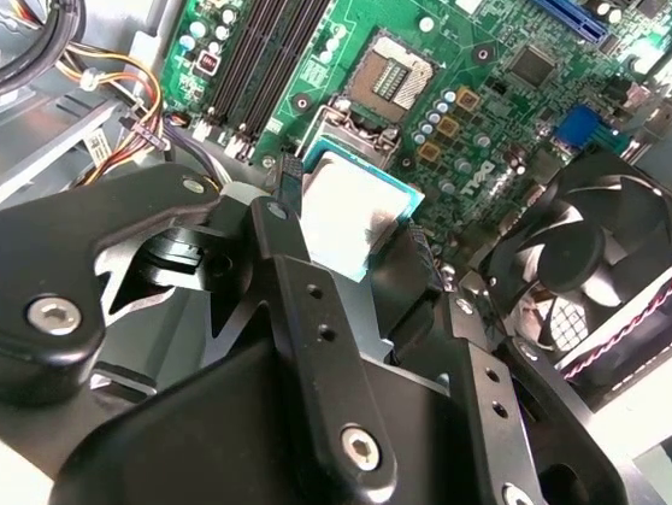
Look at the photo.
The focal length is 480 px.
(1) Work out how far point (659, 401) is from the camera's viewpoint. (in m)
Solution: 0.192 m
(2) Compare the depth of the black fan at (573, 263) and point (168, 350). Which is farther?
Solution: point (168, 350)
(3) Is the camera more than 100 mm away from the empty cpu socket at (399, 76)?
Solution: yes
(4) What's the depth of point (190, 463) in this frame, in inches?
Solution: 2.3 in
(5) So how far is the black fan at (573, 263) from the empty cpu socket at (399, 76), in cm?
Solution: 13.8 cm
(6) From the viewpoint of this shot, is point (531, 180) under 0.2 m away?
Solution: no
